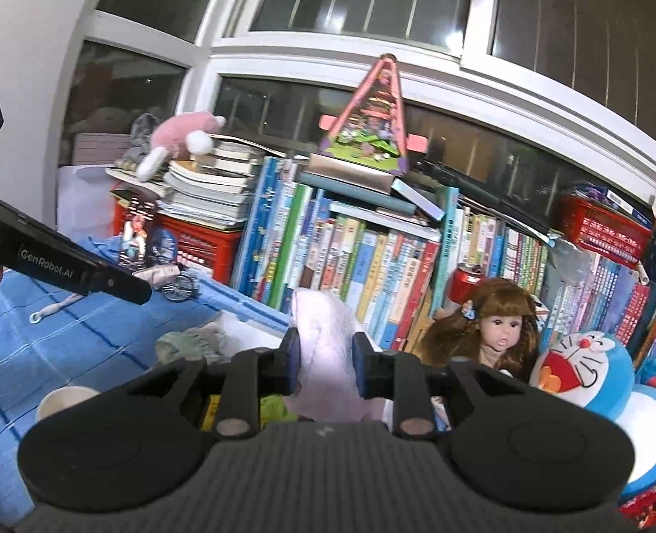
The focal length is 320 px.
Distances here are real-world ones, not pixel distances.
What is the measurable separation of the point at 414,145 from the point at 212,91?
61.1cm

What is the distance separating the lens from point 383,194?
0.541m

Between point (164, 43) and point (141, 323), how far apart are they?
694mm

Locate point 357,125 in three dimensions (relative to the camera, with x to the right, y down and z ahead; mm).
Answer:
(59, -281, 585)

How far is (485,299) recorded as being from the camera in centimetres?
42.7

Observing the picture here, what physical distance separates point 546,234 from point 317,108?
2.121 ft

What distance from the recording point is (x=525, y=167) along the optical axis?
653mm

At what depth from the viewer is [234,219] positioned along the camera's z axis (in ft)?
1.828

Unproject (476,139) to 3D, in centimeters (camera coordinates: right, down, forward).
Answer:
(35.3, -30.0, 65.0)

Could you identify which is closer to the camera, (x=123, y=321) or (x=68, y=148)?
(x=123, y=321)

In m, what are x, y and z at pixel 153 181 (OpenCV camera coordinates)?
(-0.361, -0.174, 0.567)

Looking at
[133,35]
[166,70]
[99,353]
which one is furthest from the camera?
[166,70]

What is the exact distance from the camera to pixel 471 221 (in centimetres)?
53.5

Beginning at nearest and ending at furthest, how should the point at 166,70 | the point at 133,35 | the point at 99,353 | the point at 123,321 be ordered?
the point at 99,353 < the point at 123,321 < the point at 133,35 < the point at 166,70

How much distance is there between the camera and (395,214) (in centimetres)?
54.3

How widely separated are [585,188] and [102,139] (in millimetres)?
1067

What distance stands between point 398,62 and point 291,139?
1.238 ft

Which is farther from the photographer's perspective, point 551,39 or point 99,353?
point 551,39

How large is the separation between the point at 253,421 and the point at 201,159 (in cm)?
64.6

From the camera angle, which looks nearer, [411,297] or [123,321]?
[123,321]

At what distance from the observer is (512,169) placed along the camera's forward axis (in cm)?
66.6

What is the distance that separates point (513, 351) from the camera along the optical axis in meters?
0.417

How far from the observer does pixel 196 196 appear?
0.568 meters
